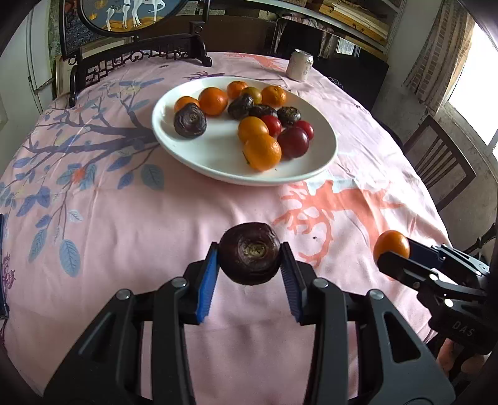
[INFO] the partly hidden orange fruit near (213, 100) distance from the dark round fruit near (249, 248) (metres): 0.21
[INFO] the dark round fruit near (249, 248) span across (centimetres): 4
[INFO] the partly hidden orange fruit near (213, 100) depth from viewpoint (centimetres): 23
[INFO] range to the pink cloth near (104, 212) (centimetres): 15
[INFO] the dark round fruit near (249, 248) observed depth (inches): 4
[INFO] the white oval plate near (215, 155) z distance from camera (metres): 0.21
